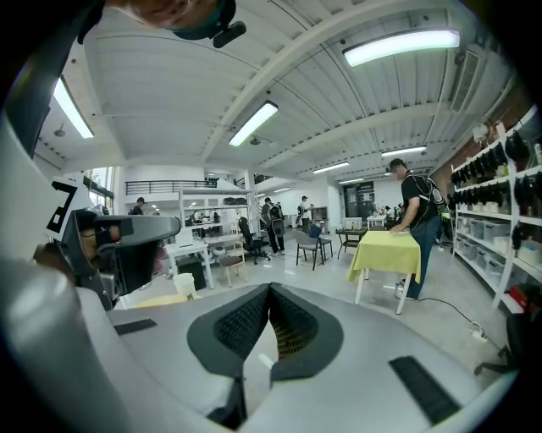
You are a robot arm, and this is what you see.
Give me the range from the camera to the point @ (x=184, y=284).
0.46m
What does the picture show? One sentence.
A wide-angle view past dark gripper jaws into a bright workshop with tables, chairs, shelves and several people.
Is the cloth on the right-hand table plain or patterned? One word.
Plain
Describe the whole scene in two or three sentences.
A gripper with dark, textured jaws fills the foreground of a large white room lit by long ceiling lights. On the right, a person in a dark top and cap stands at a table covered with a yellow-green cloth, next to white shelves full of items. More people, chairs and tables are farther back, with a railed upper level behind them.
